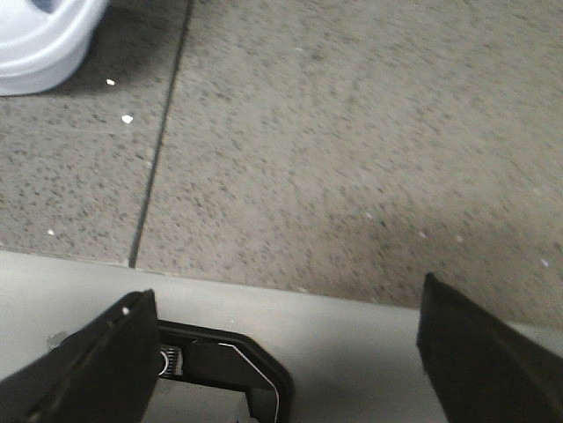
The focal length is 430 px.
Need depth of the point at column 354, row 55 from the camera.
Its depth is about 269 mm.
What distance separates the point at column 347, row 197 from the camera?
Depth: 250 mm.
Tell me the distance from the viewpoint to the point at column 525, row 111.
The point at column 525, row 111 sits about 257 mm away.
